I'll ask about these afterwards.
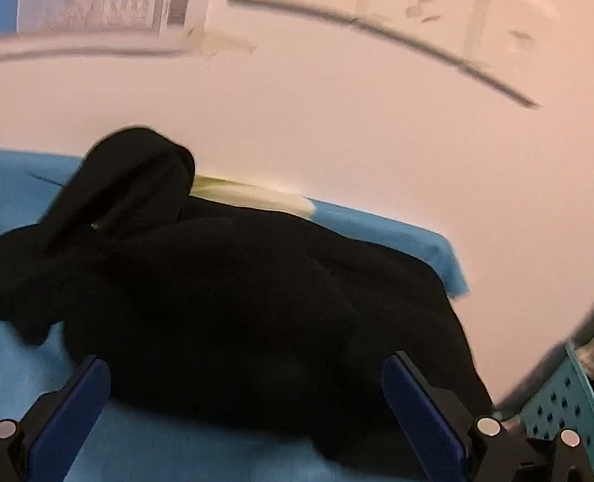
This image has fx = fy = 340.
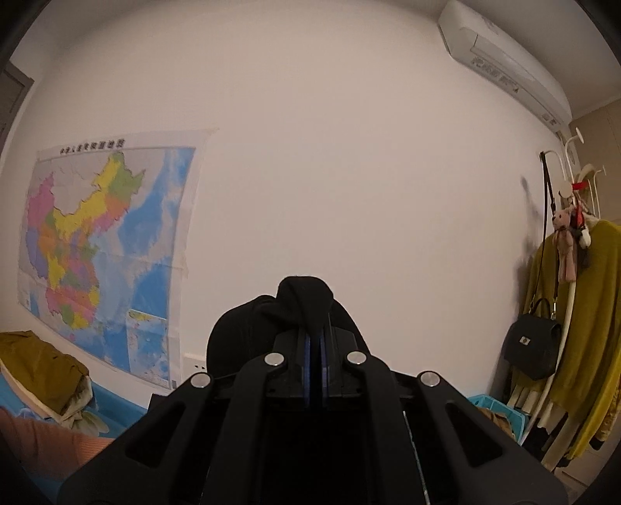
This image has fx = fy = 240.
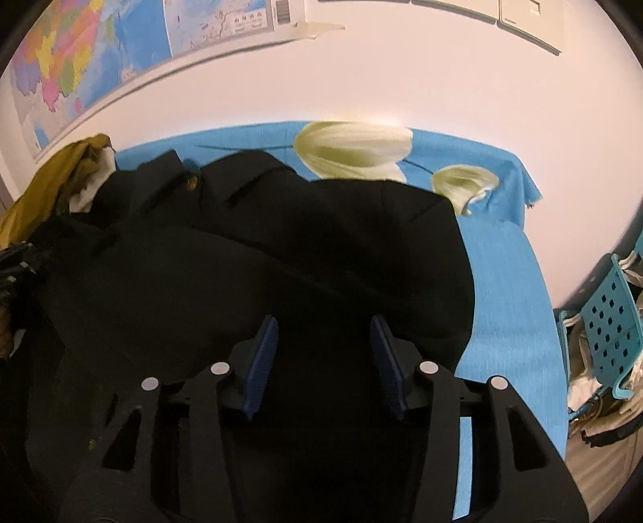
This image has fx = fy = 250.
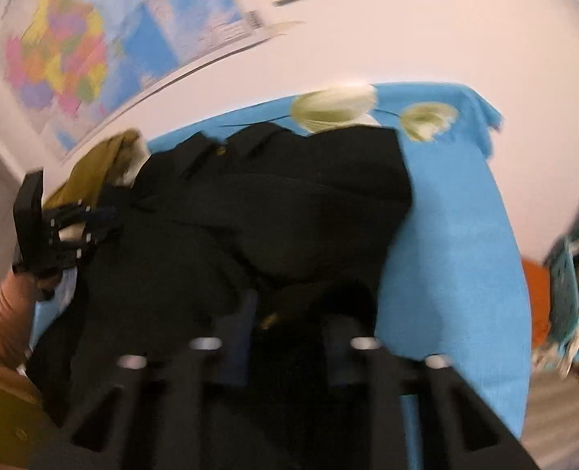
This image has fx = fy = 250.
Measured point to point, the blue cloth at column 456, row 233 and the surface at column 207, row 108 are 40.2 cm apart.
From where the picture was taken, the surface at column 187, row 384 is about 5.7 cm away.
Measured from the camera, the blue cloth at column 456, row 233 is 16.1 cm away.
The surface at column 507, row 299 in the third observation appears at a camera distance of 13.7 cm.
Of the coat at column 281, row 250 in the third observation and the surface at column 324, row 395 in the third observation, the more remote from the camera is the coat at column 281, row 250 in the third observation.
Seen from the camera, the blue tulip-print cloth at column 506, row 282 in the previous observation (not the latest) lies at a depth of 14.6 cm.
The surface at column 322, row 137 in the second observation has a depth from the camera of 50.7 cm.
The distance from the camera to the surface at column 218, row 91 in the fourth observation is 33.9 cm.
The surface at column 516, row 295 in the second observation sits 55.4 cm from the camera.
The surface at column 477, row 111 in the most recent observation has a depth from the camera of 22.9 cm.
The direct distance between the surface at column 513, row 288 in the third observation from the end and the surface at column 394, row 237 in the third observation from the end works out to 47.9 cm.
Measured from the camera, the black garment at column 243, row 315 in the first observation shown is 16.2 cm away.
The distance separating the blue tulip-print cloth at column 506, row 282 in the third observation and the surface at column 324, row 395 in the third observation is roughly 15.0 cm.
